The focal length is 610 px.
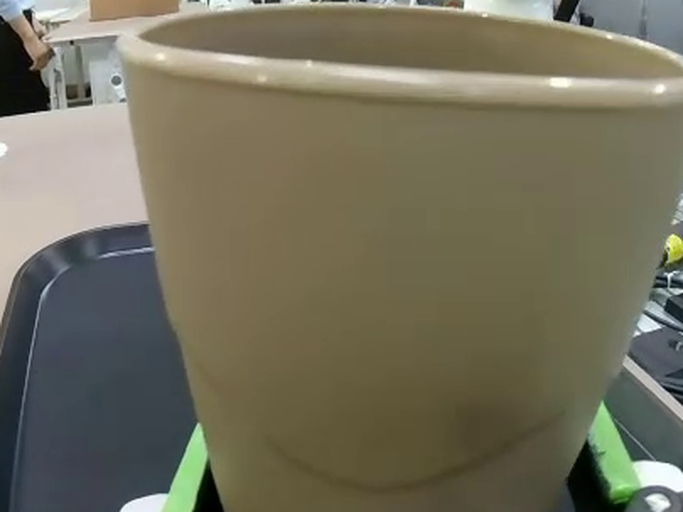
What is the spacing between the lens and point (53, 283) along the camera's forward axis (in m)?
0.318

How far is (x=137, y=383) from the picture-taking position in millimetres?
250

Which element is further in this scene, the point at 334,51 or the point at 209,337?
the point at 334,51

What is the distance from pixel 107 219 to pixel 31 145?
0.236 meters

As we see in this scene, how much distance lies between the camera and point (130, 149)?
0.541 m

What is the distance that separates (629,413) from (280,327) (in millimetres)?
218

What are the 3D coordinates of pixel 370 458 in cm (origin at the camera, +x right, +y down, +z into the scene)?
(0.4, 2.6, 7.5)

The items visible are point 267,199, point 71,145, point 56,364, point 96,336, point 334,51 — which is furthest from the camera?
point 71,145

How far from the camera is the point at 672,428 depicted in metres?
0.220

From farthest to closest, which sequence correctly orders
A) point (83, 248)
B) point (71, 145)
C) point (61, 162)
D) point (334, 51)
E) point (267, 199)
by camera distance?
point (71, 145)
point (61, 162)
point (83, 248)
point (334, 51)
point (267, 199)

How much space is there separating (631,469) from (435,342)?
0.064 meters

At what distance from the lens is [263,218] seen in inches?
2.54

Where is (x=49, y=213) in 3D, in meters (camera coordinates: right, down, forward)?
(-0.212, -0.030, 0.409)

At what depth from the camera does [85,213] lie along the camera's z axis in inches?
16.15

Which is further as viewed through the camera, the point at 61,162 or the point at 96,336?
the point at 61,162

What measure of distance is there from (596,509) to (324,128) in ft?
0.298

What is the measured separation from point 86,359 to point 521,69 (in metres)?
0.231

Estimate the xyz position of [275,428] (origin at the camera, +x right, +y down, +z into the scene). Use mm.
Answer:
(-9, 23, 78)

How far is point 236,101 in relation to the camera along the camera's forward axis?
0.195 feet

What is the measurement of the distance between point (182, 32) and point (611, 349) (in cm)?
8.3

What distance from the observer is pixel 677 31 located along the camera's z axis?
2.865 m

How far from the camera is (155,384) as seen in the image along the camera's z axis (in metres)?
0.250

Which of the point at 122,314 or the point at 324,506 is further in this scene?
the point at 122,314
